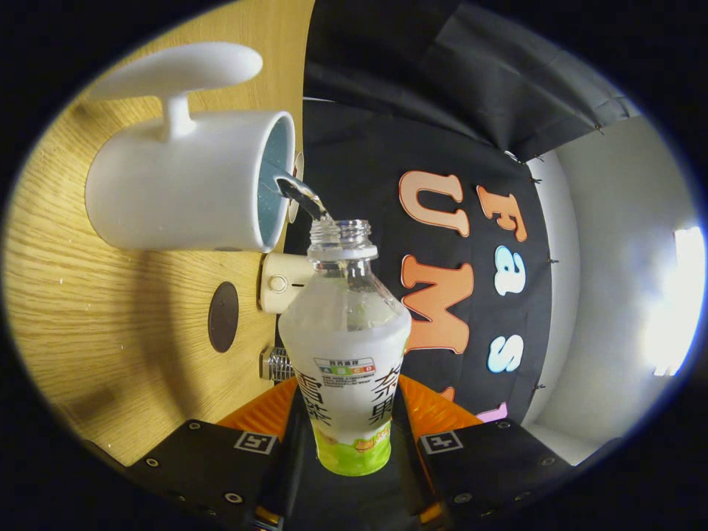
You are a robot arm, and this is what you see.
### Quick one: depth of the spot at (480, 373)?
1. 77 centimeters 2. 46 centimeters
1

### How far does the camera sit from the spot at (391, 130)?
1. 263 centimeters 2. 90 centimeters 3. 154 centimeters 4. 53 centimeters
2

### Find the distance between the spot at (406, 172) and the camera.
1. 87 centimeters 2. 42 centimeters
1

### I'm trying to figure out how much farther back the spot at (231, 263) is than the spot at (379, 390). Any idea?
1. 10 centimeters 2. 19 centimeters 3. 38 centimeters 4. 75 centimeters
2

